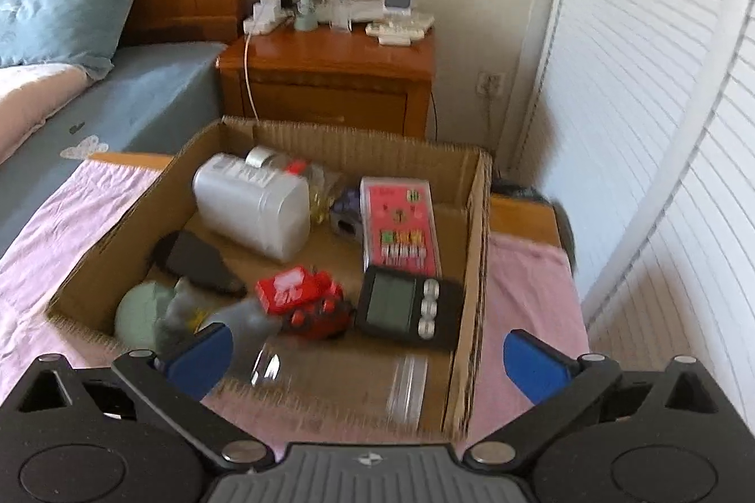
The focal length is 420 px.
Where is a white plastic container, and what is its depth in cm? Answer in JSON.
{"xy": [254, 206], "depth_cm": 28.9}
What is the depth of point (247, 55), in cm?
81.3
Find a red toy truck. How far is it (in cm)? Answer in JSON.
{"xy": [302, 294], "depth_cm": 25.8}
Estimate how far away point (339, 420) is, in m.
0.171
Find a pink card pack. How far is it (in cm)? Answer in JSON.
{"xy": [398, 223], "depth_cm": 31.0}
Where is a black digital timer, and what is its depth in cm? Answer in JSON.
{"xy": [410, 309], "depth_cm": 26.8}
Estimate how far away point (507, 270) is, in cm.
34.0
